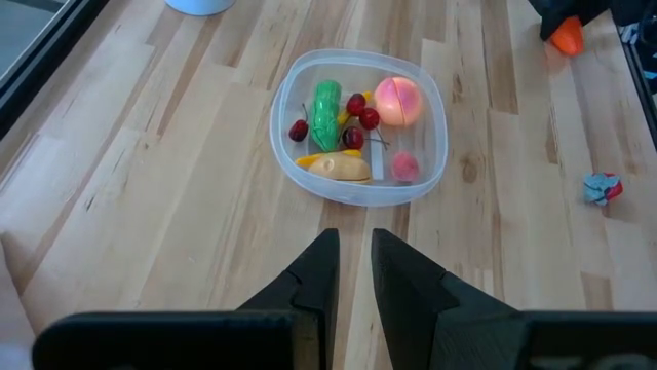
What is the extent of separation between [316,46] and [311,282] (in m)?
0.41

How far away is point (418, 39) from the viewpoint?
0.46m

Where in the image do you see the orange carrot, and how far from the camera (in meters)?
(567, 37), 0.477 meters

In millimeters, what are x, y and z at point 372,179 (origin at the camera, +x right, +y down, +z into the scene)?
(42, -9, 340)

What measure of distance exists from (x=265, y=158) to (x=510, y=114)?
0.31m

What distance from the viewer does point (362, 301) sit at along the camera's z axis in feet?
0.96

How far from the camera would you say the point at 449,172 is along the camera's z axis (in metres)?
0.36

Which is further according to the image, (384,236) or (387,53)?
(387,53)

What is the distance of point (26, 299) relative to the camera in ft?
0.85

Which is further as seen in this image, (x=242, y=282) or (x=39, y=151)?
(x=39, y=151)

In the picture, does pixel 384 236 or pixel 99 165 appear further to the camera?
pixel 99 165

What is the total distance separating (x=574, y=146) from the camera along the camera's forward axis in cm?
40.6

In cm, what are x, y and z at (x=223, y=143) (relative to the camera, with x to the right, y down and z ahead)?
(-11.2, -4.7, 34.4)

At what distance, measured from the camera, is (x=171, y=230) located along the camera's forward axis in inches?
11.73

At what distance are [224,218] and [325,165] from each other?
0.350 ft

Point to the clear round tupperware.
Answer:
(357, 125)

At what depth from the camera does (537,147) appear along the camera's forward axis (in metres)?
0.40

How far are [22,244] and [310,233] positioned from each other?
0.24 m

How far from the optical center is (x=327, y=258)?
0.268ft
